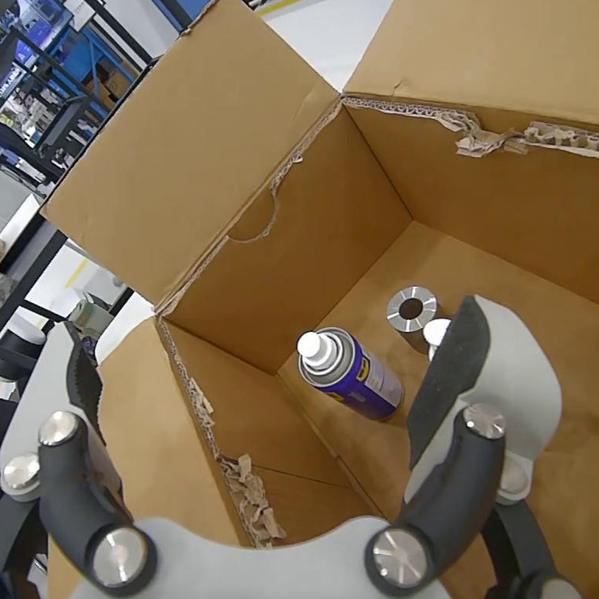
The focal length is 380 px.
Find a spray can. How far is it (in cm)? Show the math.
Location: (350, 373)
Edge pixels: (332, 398), (365, 349)
Span in the image = sqrt((365 - 332)^2 + (398 - 349)^2) = 59 px
True span: about 3.9 cm
Depth = focal length * true span / span in the image = 380 * 3.9 / 59 = 25.1 cm
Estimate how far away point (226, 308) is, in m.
0.333
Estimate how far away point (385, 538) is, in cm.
6.1
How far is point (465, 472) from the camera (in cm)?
6.9
